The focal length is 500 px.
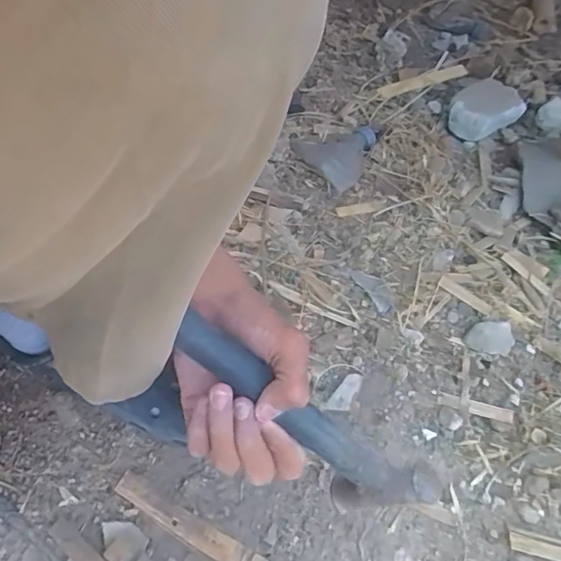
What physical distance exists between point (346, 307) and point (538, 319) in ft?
0.737

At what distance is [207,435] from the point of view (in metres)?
0.337

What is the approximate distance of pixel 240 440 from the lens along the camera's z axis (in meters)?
0.331

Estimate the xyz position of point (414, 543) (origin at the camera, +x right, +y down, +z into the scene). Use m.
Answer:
(0.117, 0.229, 0.464)

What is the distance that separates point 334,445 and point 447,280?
306 millimetres

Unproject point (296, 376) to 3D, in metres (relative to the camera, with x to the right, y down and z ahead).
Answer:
(0.010, 0.060, 0.321)

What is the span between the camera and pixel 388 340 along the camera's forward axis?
1.843ft

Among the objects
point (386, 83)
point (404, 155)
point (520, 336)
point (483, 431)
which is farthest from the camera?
point (386, 83)

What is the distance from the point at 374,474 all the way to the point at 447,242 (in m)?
0.348

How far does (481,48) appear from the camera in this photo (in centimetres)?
91.5

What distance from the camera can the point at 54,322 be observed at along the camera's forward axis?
0.359 metres

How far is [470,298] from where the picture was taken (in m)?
0.587

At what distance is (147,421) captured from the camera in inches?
17.95

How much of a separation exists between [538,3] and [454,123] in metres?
0.488

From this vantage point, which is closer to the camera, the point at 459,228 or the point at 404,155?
the point at 459,228

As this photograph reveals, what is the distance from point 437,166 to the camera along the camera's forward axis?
0.692m

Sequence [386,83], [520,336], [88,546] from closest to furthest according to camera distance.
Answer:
[88,546], [520,336], [386,83]

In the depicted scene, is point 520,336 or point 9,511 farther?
point 520,336

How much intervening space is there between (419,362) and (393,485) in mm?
202

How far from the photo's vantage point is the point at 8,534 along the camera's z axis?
425mm

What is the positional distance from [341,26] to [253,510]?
32.32 inches

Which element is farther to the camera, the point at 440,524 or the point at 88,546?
the point at 440,524

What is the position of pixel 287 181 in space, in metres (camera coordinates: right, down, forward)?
(0.009, -0.137, 0.685)
